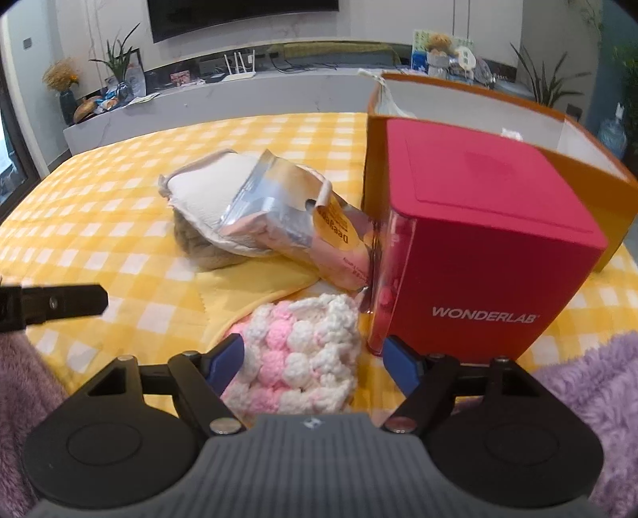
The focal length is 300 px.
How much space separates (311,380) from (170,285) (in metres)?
0.157

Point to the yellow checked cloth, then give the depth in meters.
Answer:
(120, 199), 0.351 meters

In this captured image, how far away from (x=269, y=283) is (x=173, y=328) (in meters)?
0.083

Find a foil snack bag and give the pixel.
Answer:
(287, 223)

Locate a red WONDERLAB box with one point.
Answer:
(479, 247)

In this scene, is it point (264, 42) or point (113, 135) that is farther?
point (113, 135)

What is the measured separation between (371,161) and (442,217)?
5.14 inches

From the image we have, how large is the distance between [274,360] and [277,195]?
0.099 meters

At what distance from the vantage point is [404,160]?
134 mm

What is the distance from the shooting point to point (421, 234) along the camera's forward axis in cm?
11.0

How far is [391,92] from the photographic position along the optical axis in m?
0.332

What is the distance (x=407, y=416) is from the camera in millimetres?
61

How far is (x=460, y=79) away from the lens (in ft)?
4.307

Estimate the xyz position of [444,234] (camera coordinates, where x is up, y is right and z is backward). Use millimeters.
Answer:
(13, 50, -108)

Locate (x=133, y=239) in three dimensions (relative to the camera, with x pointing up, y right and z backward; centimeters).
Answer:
(3.2, -20.0, -28.4)

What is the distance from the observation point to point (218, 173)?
9.79 inches

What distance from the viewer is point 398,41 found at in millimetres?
1333

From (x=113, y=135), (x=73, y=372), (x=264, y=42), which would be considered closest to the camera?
(x=73, y=372)

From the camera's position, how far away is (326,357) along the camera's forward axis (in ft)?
0.481

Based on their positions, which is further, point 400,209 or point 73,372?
point 73,372
